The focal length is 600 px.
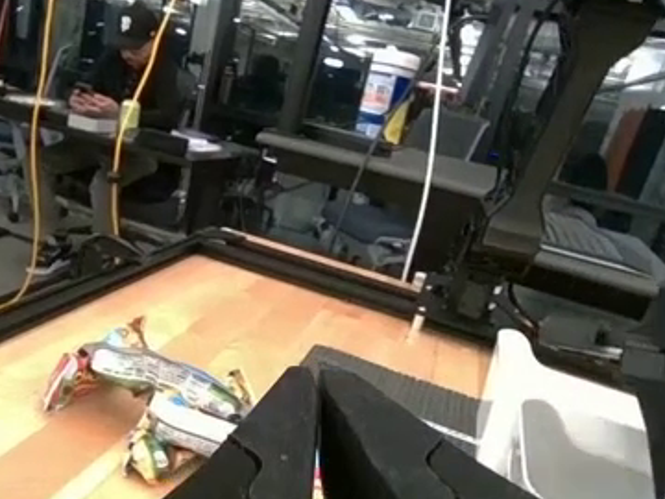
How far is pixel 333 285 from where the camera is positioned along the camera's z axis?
82.8 centimetres

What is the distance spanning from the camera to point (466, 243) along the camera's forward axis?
770 mm

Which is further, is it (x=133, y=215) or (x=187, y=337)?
(x=133, y=215)

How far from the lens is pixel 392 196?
115.0 cm

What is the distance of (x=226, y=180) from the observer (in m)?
2.630

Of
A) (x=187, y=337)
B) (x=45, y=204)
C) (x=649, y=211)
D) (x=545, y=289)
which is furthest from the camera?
(x=649, y=211)

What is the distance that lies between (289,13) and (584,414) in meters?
3.389

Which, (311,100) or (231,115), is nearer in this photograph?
(311,100)

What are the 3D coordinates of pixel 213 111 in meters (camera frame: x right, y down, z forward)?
(-0.735, -0.838, 3.630)

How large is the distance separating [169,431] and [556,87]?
0.525 metres

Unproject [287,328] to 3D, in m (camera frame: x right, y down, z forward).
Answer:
(-0.053, 0.088, 0.670)

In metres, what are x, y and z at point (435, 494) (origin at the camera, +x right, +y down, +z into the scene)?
(0.010, 0.025, 0.062)

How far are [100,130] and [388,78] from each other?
4.015 feet

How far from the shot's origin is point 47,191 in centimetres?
277.0

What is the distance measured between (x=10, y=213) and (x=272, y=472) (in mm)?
3978

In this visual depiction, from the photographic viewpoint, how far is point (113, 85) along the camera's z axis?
2.845 meters

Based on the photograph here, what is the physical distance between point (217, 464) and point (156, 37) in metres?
3.041

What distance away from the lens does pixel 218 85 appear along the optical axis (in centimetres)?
360.6

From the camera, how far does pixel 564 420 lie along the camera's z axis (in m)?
0.441

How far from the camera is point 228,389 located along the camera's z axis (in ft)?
1.392

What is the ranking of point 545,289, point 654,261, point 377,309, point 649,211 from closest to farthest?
point 377,309, point 545,289, point 654,261, point 649,211

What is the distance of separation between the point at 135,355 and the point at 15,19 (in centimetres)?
381.6

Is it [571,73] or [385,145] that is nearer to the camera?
[571,73]
